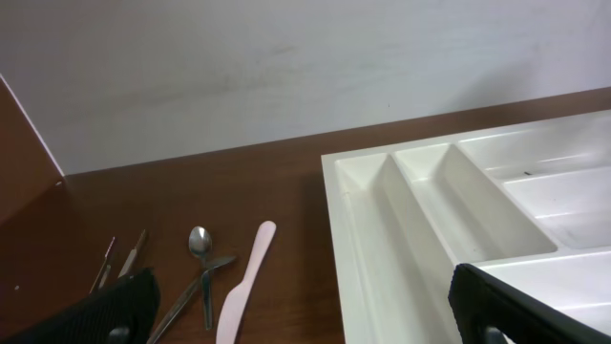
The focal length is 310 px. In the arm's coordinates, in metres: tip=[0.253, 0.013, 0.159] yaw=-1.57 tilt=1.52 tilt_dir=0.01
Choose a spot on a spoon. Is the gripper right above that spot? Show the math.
Spoon: pixel (200, 240)
Where the gripper would land: below the picture
Offset right in the picture ≈ -0.153 m
Offset up in the picture ≈ 0.215 m
Picture right, in the arm's axes = (cos(yaw), sin(yaw)) = (cos(-1.57), sin(-1.57)) = (0.001, -1.000)
Picture up, in the arm's axes = (-sin(yaw), cos(yaw)) = (1.000, 0.001)
Move = offset right · picture right + offset up · picture up = -0.153 · (0.001, -1.000) + 0.215 · (1.000, 0.001) = (0.215, 0.153) m
Goal = tip + move = (0.253, 0.013) + (0.215, 0.153) = (0.468, 0.166) m
Length of the move = √(0.215² + 0.153²) = 0.264 m
Lined up (within 0.02 m)? 0.264 ≥ 0.02, so no
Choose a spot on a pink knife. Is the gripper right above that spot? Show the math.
Pink knife: pixel (234, 305)
Where the gripper would land: below the picture
Offset right in the picture ≈ -0.099 m
Offset up in the picture ≈ 0.132 m
Picture right, in the arm's axes = (cos(yaw), sin(yaw)) = (cos(-1.57), sin(-1.57)) = (0.001, -1.000)
Picture up, in the arm's axes = (-sin(yaw), cos(yaw)) = (1.000, 0.001)
Move = offset right · picture right + offset up · picture up = -0.099 · (0.001, -1.000) + 0.132 · (1.000, 0.001) = (0.132, 0.099) m
Goal = tip + move = (0.253, 0.013) + (0.132, 0.099) = (0.385, 0.112) m
Length of the move = √(0.132² + 0.099²) = 0.165 m
Lined up (within 0.02 m)? 0.165 ≥ 0.02, so no
